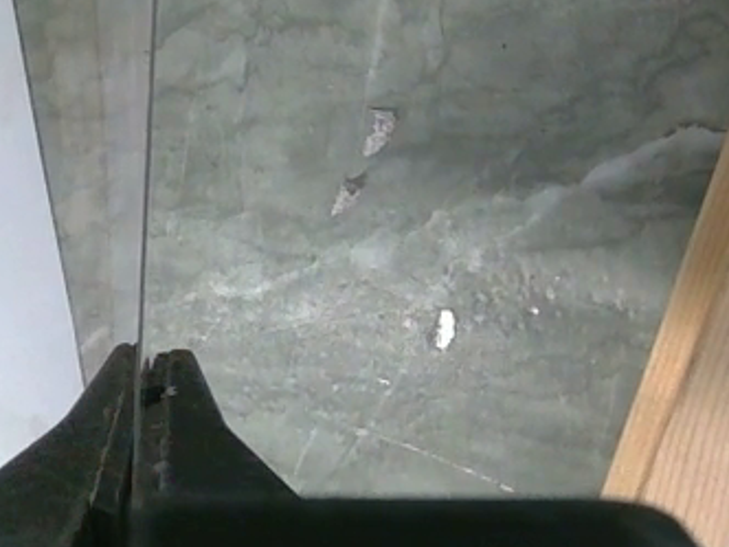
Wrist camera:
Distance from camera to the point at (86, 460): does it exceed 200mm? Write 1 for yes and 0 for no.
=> 0
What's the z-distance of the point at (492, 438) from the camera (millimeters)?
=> Somewhere near 194mm.
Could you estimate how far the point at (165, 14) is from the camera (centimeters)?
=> It's 19.1cm away.
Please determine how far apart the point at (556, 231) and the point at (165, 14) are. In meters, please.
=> I get 0.088m.
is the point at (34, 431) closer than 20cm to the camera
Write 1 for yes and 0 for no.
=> 0
